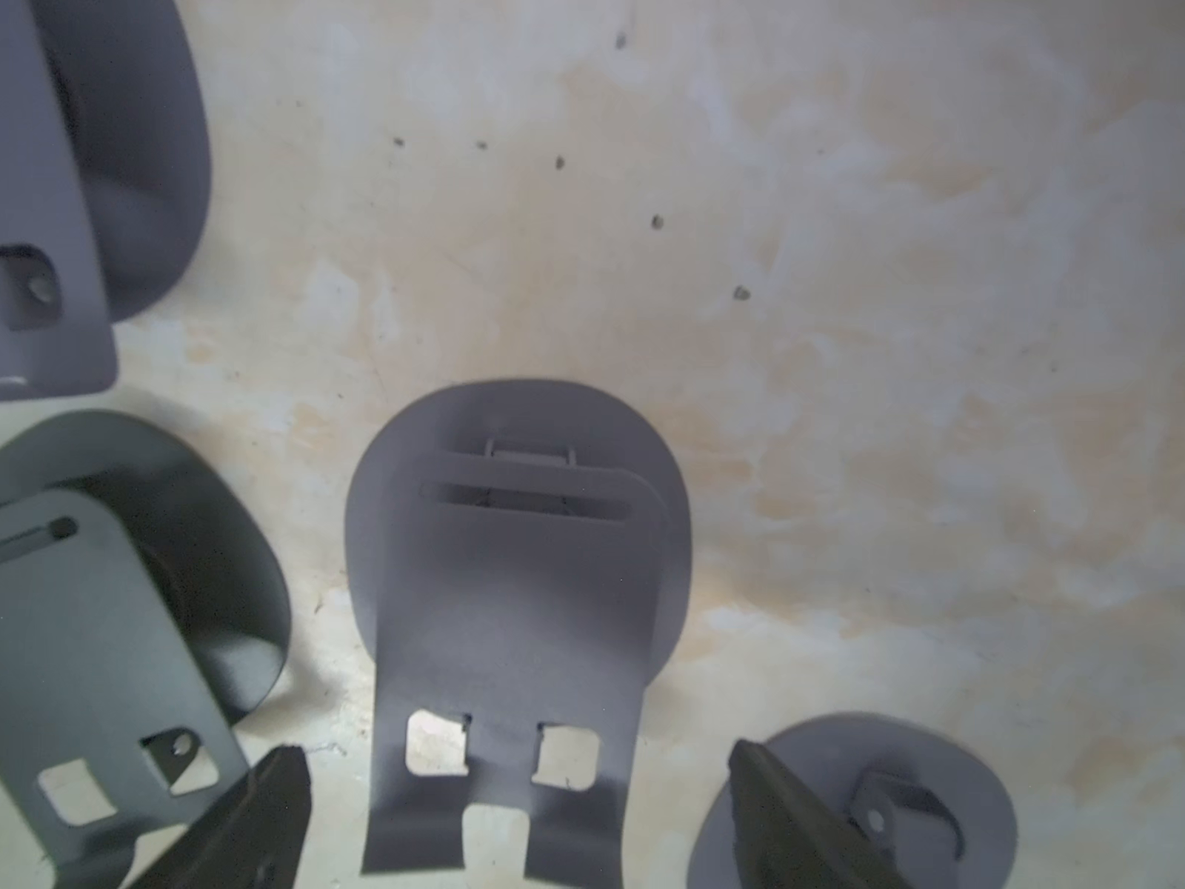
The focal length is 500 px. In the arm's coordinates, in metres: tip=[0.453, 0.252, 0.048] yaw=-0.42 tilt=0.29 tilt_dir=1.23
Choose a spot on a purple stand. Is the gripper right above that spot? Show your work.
Purple stand: at (510, 577)
Spot straight below the gripper: (525, 704)
Error right in the picture ≈ -0.004 m
Error up in the picture ≈ 0.028 m
Picture right, in the arm's axes = (cos(yaw), sin(yaw)) = (cos(-0.42), sin(-0.42)) = (0.913, -0.408)
Picture up, in the arm's axes = (-sin(yaw), cos(yaw)) = (0.408, 0.913)
Move = error right × picture right + error up × picture up = -0.004 × (0.913, -0.408) + 0.028 × (0.408, 0.913) = (0.008, 0.027) m
Target = tip + move = (0.453, 0.252) + (0.008, 0.027) = (0.461, 0.279) m
Distance to move = √(0.008² + 0.027²) = 0.028 m
Lined up (within 0.02 m)? 0.028 ≥ 0.02, so no
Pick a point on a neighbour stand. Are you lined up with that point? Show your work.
Neighbour stand: at (73, 656)
Spot straight below the gripper: (525, 704)
Error right in the picture ≈ -0.098 m
Error up in the picture ≈ 0.010 m
Picture right, in the arm's axes = (cos(yaw), sin(yaw)) = (cos(-0.42), sin(-0.42)) = (0.913, -0.408)
Picture up, in the arm's axes = (-sin(yaw), cos(yaw)) = (0.408, 0.913)
Move = error right × picture right + error up × picture up = -0.098 × (0.913, -0.408) + 0.010 × (0.408, 0.913) = (-0.085, 0.049) m
Target = tip + move = (0.453, 0.252) + (-0.085, 0.049) = (0.368, 0.301) m
Distance to move = √((-0.085)² + 0.049²) = 0.098 m
Lined up (within 0.02 m)? 0.098 ≥ 0.02, so no
